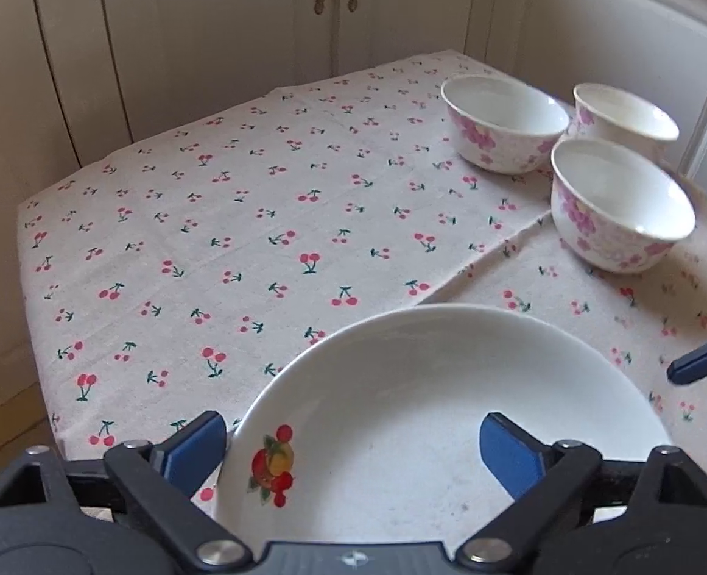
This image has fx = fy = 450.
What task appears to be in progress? Handling tableware with a gripper
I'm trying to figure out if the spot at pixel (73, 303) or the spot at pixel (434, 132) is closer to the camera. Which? The spot at pixel (73, 303).
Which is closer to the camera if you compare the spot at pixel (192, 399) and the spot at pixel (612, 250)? The spot at pixel (192, 399).
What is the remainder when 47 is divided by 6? 5
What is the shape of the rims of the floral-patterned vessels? Round
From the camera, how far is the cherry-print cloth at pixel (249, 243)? 286mm.
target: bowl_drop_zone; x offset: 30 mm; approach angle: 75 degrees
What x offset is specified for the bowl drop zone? 30 mm
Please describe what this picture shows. A gripper with blue pads is positioned over a white plate on a cloth-covered table, with three floral-patterned vessels standing near the far right side.
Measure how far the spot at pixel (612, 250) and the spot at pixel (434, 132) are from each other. 205mm.
